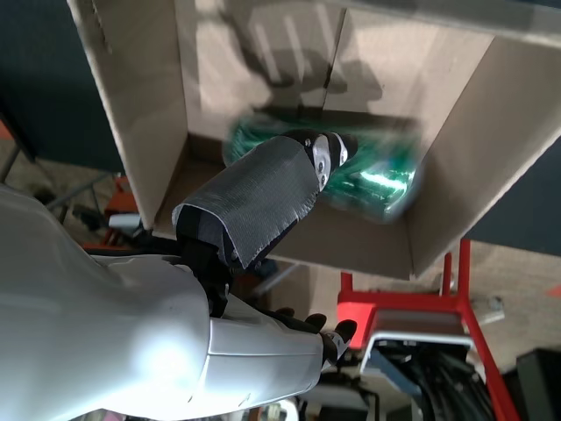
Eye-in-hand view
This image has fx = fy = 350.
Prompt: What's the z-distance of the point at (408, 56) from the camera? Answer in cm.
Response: about 24.5 centimeters

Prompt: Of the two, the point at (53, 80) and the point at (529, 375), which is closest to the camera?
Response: the point at (53, 80)

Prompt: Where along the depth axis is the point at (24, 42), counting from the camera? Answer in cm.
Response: about 28.2 centimeters

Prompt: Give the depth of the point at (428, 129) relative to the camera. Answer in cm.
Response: about 28.8 centimeters

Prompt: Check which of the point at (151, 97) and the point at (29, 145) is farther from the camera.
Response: the point at (29, 145)

